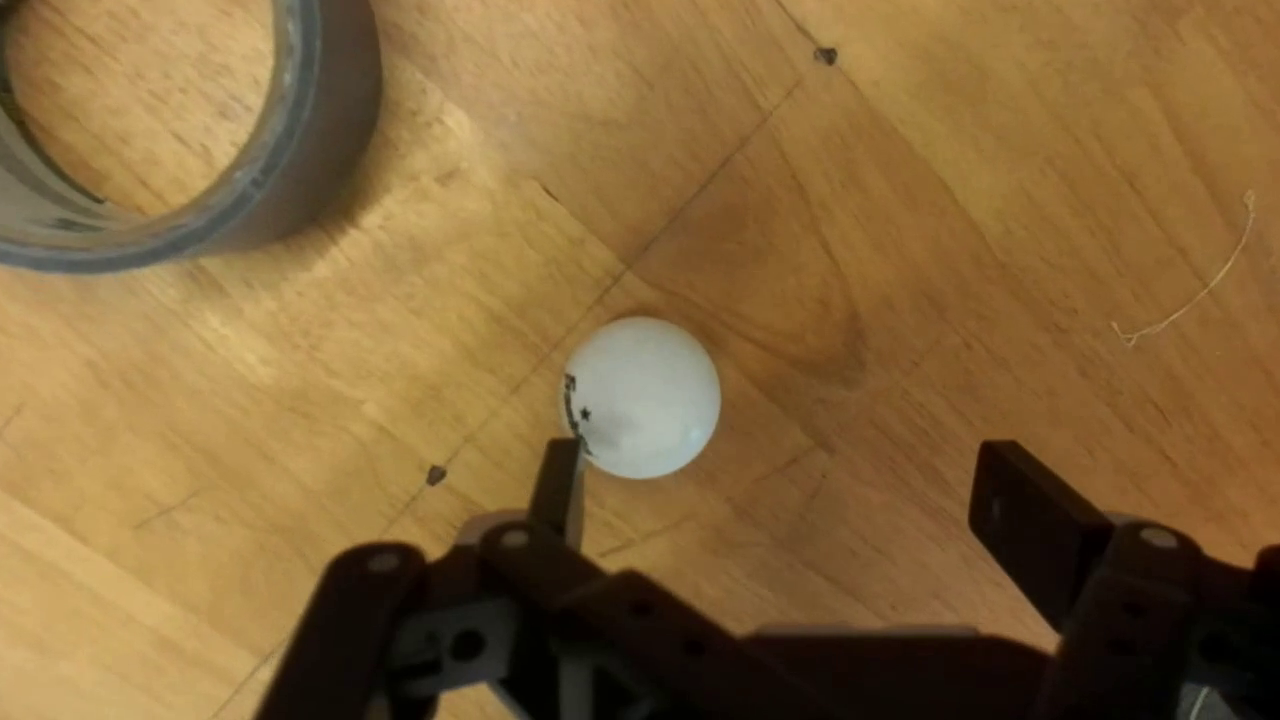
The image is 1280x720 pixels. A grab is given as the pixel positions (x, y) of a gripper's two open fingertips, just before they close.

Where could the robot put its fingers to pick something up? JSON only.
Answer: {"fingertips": [[536, 426], [739, 335]]}

